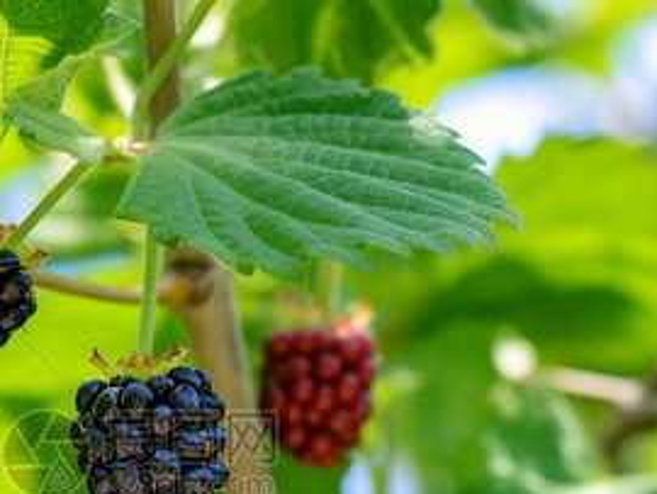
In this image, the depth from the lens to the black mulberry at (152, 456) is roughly 29.0 centimetres.
